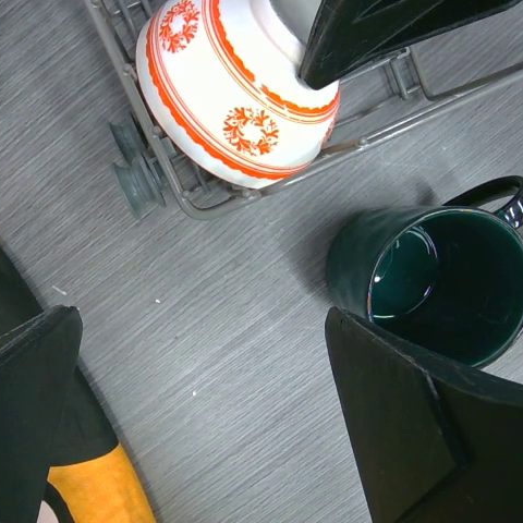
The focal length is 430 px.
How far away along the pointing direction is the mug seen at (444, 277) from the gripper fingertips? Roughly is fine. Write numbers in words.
Nine centimetres.
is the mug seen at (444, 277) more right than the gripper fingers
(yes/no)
Yes.
